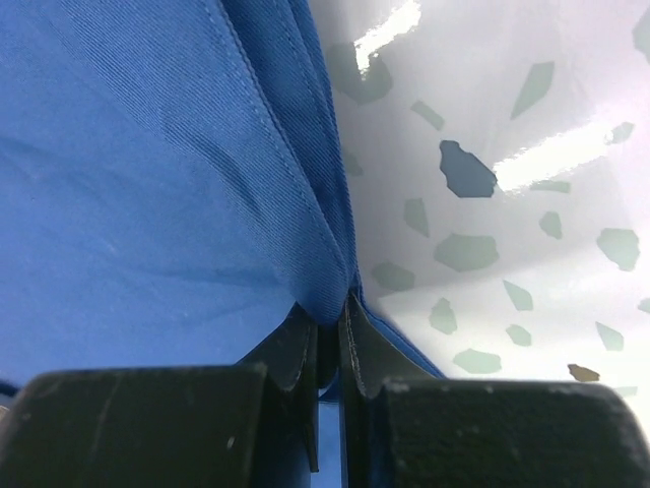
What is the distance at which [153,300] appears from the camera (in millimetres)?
177

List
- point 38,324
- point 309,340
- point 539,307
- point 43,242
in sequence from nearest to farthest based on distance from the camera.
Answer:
point 309,340 < point 539,307 < point 43,242 < point 38,324

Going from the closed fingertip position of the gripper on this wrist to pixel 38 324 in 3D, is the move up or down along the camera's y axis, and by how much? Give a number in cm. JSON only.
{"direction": "down", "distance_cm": 2.1}

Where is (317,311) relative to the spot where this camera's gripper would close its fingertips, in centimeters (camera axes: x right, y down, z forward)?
(-0.3, 0.0, -3.5)

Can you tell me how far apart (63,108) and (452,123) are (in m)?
0.129

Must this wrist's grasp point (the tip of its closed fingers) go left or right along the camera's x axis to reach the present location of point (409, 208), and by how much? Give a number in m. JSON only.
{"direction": "right", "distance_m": 0.027}

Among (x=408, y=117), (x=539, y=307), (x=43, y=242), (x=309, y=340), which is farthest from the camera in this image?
(x=43, y=242)

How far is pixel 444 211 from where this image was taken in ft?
0.424

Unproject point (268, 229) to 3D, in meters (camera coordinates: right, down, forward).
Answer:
(-0.019, -0.006, 0.121)

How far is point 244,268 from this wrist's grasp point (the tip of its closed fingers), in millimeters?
34

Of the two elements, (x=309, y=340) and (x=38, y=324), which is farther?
(x=38, y=324)

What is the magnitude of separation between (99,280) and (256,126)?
0.395 ft

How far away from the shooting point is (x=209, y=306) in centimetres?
16.9

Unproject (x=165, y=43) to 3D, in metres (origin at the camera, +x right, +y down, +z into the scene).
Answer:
(-0.044, -0.055, 0.104)

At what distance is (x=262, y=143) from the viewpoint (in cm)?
10.9

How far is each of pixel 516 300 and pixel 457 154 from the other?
0.192 feet

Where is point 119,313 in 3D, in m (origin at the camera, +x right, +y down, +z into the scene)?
(-0.101, 0.030, 0.187)

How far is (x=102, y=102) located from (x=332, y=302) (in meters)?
0.101

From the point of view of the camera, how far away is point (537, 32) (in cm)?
9.9

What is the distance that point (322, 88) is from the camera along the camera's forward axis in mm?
108

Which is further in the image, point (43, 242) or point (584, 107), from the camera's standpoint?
point (43, 242)

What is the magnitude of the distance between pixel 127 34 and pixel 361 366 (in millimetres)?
105

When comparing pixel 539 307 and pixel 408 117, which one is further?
pixel 539 307

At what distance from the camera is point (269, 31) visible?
3.97 inches

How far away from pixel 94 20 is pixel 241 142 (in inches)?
2.00

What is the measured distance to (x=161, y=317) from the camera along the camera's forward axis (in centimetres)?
18.1

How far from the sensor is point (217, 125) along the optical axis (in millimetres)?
110
